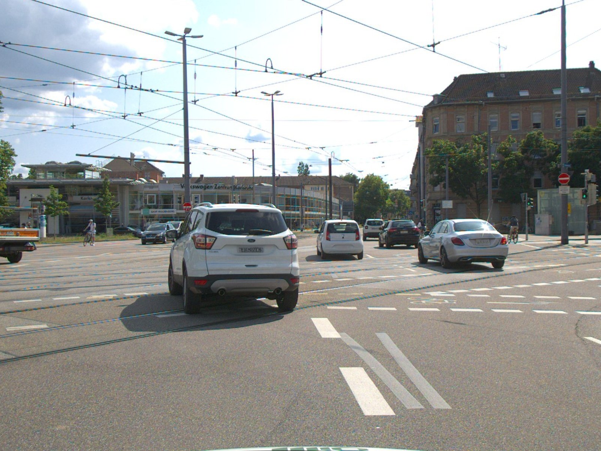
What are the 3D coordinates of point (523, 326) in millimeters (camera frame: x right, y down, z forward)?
(3151, 1367, 8669)

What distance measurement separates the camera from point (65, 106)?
20988 mm

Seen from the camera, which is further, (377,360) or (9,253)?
(9,253)

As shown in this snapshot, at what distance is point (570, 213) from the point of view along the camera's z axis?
184 feet

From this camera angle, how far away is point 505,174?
73804 mm

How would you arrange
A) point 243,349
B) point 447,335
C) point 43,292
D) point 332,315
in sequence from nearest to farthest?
point 243,349
point 447,335
point 332,315
point 43,292

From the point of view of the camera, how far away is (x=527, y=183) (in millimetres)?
69305

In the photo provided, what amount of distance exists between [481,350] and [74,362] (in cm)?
456

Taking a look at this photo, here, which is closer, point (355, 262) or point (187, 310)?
point (187, 310)

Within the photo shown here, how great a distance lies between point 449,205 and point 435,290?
5179 cm

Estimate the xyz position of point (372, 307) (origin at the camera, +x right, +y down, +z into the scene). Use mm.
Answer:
(1205, 1323, 10279)

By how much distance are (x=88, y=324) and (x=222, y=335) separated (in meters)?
2.26

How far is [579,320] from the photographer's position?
928 cm

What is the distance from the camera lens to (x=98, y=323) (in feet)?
28.7

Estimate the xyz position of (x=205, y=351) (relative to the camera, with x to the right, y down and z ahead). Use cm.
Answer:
(-109, 137, 690)

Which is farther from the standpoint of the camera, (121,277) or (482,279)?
(121,277)

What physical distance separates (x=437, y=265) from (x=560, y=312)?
9046 mm

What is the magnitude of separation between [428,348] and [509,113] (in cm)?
7505

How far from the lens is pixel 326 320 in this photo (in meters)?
8.99

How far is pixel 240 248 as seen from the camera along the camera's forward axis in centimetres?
867

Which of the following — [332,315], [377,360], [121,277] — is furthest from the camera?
[121,277]

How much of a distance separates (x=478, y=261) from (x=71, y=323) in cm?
1189

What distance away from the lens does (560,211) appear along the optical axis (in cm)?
5660
